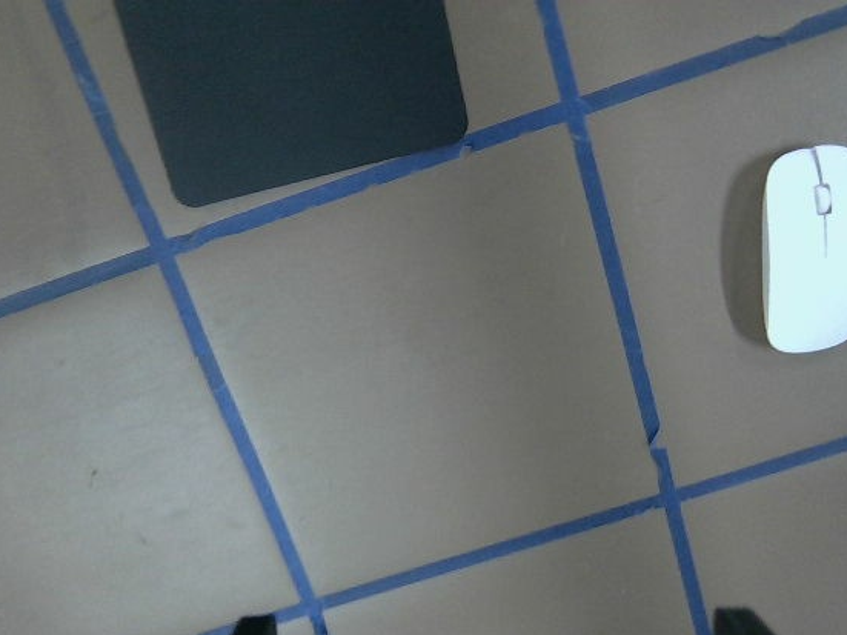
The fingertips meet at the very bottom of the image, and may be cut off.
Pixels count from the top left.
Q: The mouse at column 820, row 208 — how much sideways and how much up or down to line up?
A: 0.19 meters to the right, 0.12 meters up
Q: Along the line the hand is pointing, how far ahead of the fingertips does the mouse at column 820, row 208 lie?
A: roughly 0.23 meters
